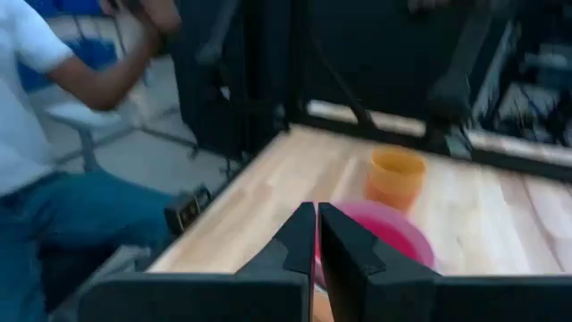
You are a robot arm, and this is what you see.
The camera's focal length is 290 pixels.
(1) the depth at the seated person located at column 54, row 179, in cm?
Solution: 79.4 cm
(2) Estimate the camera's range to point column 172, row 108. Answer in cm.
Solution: 295.7 cm
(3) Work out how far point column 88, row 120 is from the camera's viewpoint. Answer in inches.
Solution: 35.2 in
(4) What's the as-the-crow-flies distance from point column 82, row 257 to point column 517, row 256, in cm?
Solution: 96.2 cm
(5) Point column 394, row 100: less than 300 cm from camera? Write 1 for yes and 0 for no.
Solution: 1
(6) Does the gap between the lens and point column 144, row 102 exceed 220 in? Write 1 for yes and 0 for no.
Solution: 0
